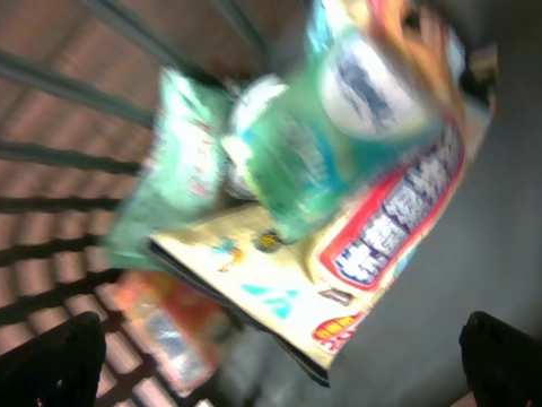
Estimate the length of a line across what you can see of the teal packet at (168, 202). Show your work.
True size ≈ 10.7 cm
Endpoints: (146, 268), (209, 86)
Size in pixels = √((209 - 146)² + (268 - 86)²) = 193 px
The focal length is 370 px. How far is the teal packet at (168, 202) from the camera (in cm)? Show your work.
Depth = focal length · true size / size in pixels = 370 · 10.7 / 193 = 20.5 cm
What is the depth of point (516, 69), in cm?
21.2
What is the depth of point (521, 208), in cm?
21.4
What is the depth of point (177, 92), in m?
0.18
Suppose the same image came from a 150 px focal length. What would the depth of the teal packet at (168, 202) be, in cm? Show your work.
Depth = focal length · true size / size in pixels = 150 · 10.7 / 193 = 8.3 cm
